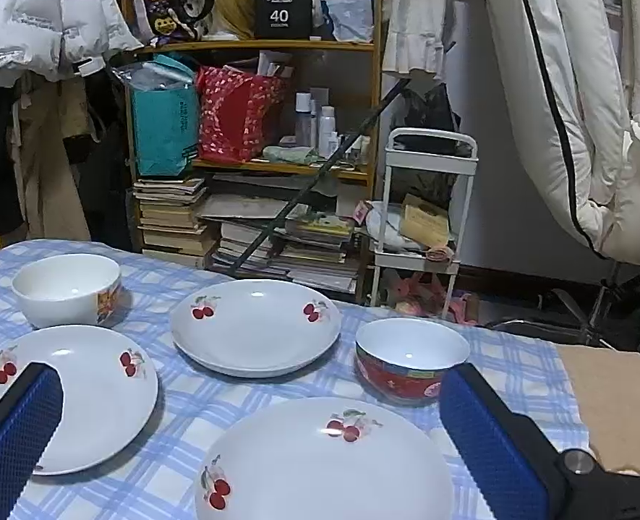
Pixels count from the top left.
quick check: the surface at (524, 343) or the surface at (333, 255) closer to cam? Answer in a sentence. The nearer one is the surface at (524, 343).
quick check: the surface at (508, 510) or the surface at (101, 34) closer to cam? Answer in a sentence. The nearer one is the surface at (508, 510).
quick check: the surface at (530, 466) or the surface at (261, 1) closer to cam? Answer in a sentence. The nearer one is the surface at (530, 466).
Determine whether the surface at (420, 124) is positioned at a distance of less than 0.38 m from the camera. no
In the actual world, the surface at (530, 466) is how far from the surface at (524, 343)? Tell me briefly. Around 0.502 m, point to point.
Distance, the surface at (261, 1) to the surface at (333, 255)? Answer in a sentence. It comes to 0.707 m.
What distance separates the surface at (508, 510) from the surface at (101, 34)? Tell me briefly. About 1.195 m apart.
